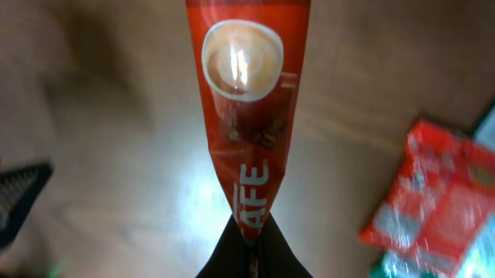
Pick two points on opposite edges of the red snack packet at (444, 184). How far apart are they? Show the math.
True size: about 15.2 cm
Edges: (409, 259), (467, 139)
Size in the image = sqrt((467 - 409)^2 + (259 - 139)^2) = 133 px
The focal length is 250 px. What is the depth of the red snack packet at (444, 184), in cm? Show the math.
Distance = focal length * true size / size in the image = 250 * 15.2 / 133 = 28.6 cm
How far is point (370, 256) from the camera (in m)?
0.338
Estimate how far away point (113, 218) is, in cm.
38.2
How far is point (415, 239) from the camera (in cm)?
28.6
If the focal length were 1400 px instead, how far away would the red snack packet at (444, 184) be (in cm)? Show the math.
Distance = focal length * true size / size in the image = 1400 * 15.2 / 133 = 160.0 cm
